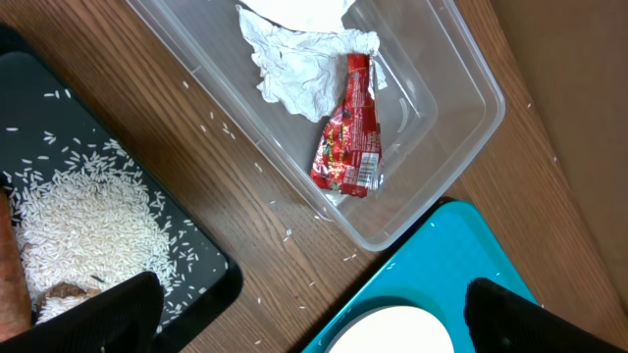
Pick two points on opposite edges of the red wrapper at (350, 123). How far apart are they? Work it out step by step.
Actual span: about 4.8 cm
Edges: (332, 117), (379, 133)
Span in the image = sqrt((379 - 332)^2 + (133 - 117)^2) = 50 px
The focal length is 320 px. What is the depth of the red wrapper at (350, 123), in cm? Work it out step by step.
Depth = focal length * actual span / span in the image = 320 * 4.8 / 50 = 30.7 cm
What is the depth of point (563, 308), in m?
0.495
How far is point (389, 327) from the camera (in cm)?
37.1
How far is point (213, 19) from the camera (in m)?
0.279
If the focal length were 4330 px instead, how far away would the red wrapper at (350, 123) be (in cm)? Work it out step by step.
Depth = focal length * actual span / span in the image = 4330 * 4.8 / 50 = 415.7 cm
